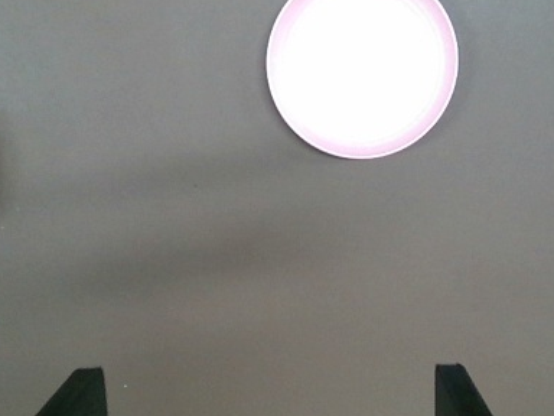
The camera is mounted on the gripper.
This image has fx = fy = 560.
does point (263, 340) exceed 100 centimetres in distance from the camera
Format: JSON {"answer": false}
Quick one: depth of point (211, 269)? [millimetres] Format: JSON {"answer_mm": 654}
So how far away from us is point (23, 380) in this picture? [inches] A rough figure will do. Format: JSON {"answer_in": 28}
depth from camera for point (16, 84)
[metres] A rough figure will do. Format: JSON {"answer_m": 0.62}
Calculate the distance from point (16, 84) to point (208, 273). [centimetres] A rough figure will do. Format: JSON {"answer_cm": 30}
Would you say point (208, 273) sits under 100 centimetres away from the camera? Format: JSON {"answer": true}
